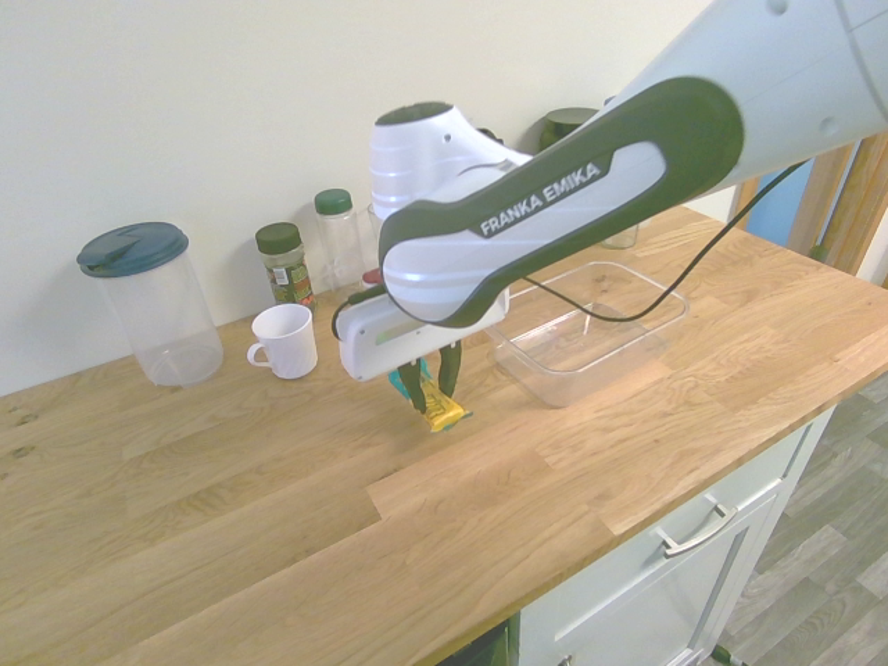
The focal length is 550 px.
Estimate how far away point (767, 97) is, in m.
0.26
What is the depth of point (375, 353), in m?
0.55
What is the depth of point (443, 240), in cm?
35.7
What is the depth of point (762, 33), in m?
0.26
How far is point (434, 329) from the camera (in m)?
0.58
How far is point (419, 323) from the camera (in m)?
0.57
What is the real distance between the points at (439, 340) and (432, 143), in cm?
22.3
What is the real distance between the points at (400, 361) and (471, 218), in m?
0.26
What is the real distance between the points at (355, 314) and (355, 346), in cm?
3.1
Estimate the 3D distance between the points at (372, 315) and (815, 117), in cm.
37.4
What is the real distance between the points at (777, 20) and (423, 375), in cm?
45.0
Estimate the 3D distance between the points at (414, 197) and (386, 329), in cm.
14.4
